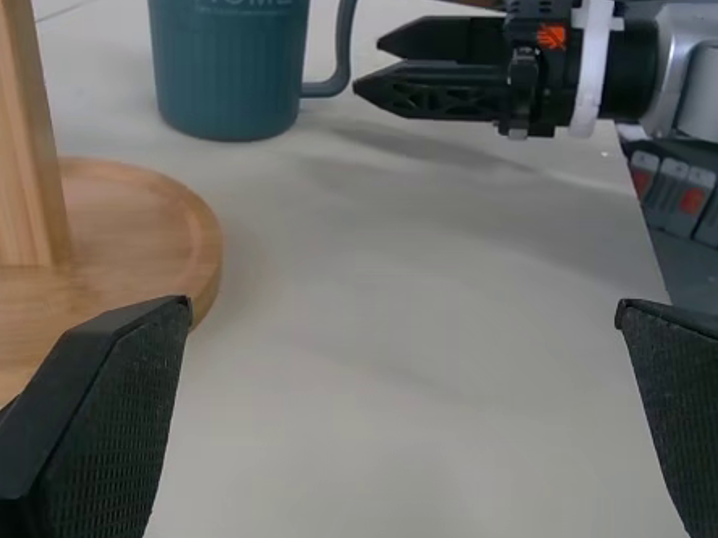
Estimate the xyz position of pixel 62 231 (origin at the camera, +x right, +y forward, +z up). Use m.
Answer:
(-0.100, 0.214, 0.013)

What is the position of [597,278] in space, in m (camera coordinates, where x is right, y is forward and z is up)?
(0.101, 0.272, -0.004)

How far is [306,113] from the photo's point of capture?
0.368 m

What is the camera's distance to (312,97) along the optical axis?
0.362 meters

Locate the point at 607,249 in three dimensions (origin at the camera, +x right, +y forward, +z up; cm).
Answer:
(11.3, 29.1, 0.9)

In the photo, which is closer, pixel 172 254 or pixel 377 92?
pixel 172 254

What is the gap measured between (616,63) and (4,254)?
0.267 m

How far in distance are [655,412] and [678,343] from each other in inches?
0.44

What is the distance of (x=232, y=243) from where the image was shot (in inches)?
10.20

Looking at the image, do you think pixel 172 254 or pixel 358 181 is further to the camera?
pixel 358 181

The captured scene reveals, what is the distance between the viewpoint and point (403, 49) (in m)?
0.358

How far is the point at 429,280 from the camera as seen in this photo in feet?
0.837

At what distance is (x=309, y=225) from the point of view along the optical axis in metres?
0.275

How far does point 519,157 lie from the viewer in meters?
0.359

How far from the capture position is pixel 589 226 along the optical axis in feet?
1.003

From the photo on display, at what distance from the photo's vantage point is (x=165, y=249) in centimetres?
22.8

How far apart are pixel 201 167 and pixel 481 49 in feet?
0.528

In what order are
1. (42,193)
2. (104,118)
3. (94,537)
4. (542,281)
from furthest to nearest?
(104,118) → (542,281) → (42,193) → (94,537)

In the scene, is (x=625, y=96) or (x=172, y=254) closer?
(x=172, y=254)

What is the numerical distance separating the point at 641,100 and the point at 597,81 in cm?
3.0

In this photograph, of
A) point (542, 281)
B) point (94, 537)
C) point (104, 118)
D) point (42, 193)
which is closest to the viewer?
point (94, 537)

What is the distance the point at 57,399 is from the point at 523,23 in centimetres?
28.4

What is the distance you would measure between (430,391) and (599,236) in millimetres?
140
